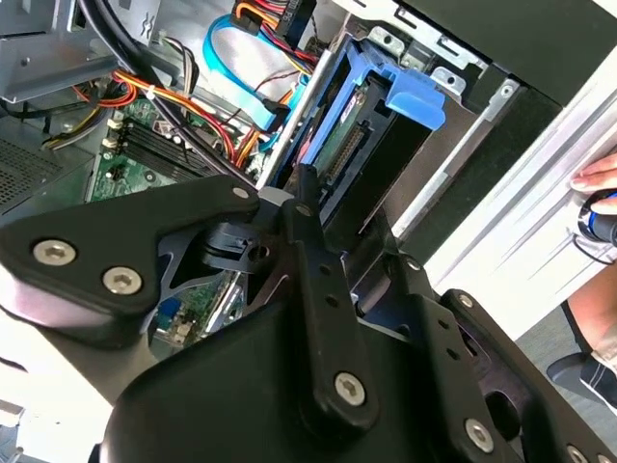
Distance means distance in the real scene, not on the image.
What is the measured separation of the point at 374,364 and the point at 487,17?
0.478 ft

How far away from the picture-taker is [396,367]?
3.31 inches

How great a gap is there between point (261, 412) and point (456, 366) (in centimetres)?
4.5

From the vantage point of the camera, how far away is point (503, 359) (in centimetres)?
10.0

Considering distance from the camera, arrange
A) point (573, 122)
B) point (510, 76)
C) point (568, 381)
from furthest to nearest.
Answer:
point (568, 381)
point (573, 122)
point (510, 76)

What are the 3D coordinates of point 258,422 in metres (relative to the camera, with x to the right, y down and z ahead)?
(-0.008, 0.031, 0.060)

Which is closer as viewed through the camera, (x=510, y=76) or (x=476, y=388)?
(x=476, y=388)

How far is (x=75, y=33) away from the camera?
0.243 m

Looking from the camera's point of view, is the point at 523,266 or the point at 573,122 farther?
the point at 523,266

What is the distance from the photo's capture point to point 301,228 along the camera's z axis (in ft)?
0.358

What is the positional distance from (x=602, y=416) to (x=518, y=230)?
6.786ft

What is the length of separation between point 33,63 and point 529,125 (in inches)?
10.63

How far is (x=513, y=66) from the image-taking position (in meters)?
0.160

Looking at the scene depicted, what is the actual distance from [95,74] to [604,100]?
0.417 m

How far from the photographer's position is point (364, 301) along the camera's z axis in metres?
0.131

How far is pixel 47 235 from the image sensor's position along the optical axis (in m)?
0.069

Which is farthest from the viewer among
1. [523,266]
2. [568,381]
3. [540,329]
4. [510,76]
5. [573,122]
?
[540,329]

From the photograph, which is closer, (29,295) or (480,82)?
(29,295)

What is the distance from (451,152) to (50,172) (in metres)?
0.334

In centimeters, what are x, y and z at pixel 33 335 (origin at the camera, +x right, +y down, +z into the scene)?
(-4.6, 1.8, 6.3)

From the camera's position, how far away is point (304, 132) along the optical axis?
0.657 ft

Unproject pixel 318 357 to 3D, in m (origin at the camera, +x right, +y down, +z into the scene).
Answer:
(0.002, 0.023, 0.067)

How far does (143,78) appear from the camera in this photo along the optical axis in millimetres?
251
